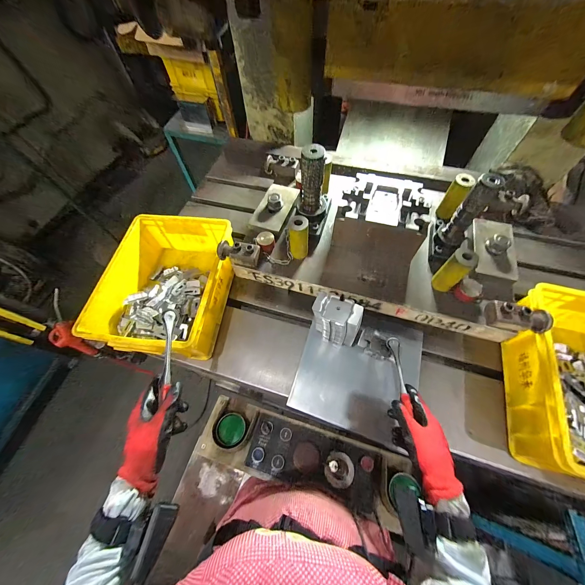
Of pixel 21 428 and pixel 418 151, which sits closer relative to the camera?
pixel 418 151

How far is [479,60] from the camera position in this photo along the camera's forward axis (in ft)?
0.738

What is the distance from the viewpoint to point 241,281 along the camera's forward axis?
691 mm

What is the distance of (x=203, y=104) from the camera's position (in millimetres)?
1176

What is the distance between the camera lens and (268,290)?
681 mm

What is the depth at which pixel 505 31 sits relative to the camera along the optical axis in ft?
0.664

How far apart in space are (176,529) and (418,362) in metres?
1.391

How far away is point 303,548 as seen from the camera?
0.234 m

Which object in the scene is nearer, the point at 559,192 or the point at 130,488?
the point at 130,488

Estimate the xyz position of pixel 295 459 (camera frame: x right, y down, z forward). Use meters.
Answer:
(0.006, 0.395, 0.586)

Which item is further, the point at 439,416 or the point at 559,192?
the point at 559,192

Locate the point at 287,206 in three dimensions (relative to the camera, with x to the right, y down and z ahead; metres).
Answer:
(-0.011, -0.214, 0.613)

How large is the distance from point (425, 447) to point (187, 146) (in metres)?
1.652

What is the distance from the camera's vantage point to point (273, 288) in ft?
2.238

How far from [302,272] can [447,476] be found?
0.415 meters

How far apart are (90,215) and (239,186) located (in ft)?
6.910

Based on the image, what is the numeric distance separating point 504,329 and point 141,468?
64.7cm

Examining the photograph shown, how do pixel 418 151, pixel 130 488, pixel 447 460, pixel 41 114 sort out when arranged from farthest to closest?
pixel 41 114 → pixel 418 151 → pixel 447 460 → pixel 130 488

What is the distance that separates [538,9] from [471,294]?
0.392 meters

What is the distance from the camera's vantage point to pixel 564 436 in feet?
1.274

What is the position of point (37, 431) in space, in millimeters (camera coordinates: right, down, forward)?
(-1499, 817, 1450)

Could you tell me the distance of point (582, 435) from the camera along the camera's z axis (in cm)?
42.6

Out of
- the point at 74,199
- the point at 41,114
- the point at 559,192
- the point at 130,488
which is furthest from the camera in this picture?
the point at 74,199
